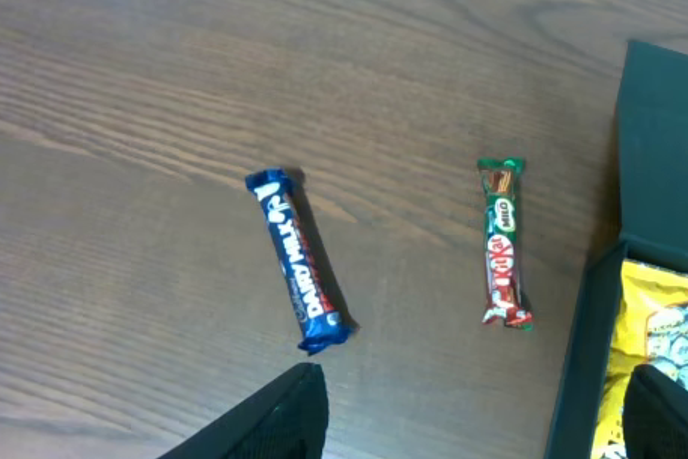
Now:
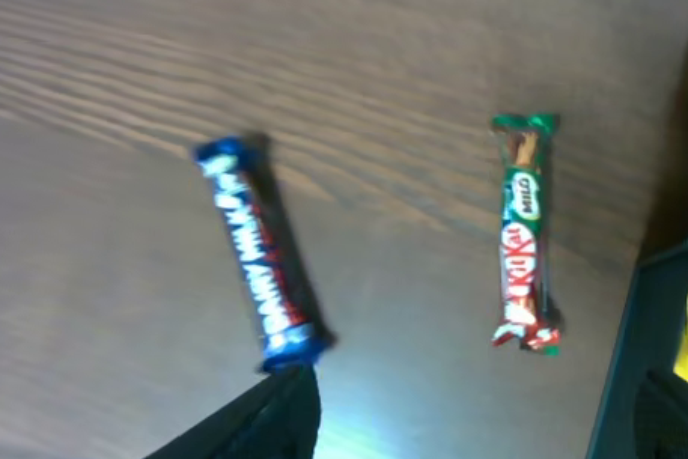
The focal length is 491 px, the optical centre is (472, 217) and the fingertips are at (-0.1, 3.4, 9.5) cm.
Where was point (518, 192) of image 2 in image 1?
[499, 212]
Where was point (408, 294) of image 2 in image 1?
[415, 290]
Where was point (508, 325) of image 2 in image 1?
[494, 309]
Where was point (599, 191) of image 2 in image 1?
[555, 215]
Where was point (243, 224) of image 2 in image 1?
[289, 233]
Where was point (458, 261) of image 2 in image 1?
[452, 265]
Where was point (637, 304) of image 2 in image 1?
[587, 294]
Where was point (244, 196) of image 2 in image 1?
[288, 212]
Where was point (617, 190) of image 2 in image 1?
[568, 214]
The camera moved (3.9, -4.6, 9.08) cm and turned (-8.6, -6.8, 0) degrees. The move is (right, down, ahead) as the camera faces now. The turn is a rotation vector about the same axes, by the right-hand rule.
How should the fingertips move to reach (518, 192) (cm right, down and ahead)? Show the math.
Match in image 1: (499, 212)
Lens distortion: small
With the camera's turn undone = (499, 212) rotated by (8.6, 6.8, 0) degrees = (559, 137)
Disparity in y = 137 − 192 = -55 px
Pixels from centre = 137 − 217 = -80 px
Depth = (focal length × move down − pixels from centre × move ahead) / disparity = (491 × (-4.6) − (-80) × 9.08) / (-55) = (-2258.6 − (-726.4)) / (-55) = -1532.2 / (-55) = 27.9 cm
Right of the camera = (x − centre x) × depth / focal length = (518 − 472) × 27.9 / 491 = 2.6 cm
Down from the camera = (y − centre y) × depth / focal length = (192 − 217) × 27.9 / 491 = -1.4 cm
From the fingertips = (right, down, depth) − fingertips = (2.6, -1.4, 27.9) − (-0.1, 3.4, 9.5) = (2.7, -4.8, 18.4) cm
Between the fingers? no
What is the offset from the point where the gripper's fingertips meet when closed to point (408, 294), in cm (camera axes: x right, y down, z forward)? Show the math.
Match in image 1: (415, 290)
Lens distortion: small
With the camera's turn undone = (415, 290) rotated by (8.6, 6.8, 0) degrees = (474, 215)
Disparity in y = 215 − 294 = -79 px
Pixels from centre = 215 − 217 = -2 px
Depth = (focal length × move down − pixels from centre × move ahead) / disparity = (491 × (-4.6) − (-2) × 9.08) / (-79) = (-2258.6 − (-18.16)) / (-79) = -2240.44 / (-79) = 28.4 cm
Right of the camera = (x − centre x) × depth / focal length = (408 − 472) × 28.4 / 491 = -3.7 cm
Down from the camera = (y − centre y) × depth / focal length = (294 − 217) × 28.4 / 491 = 4.5 cm
From the fingertips = (right, down, depth) − fingertips = (-3.7, 4.5, 28.4) − (-0.1, 3.4, 9.5) = (-3.6, 1.1, 18.9) cm
Between the fingers? no
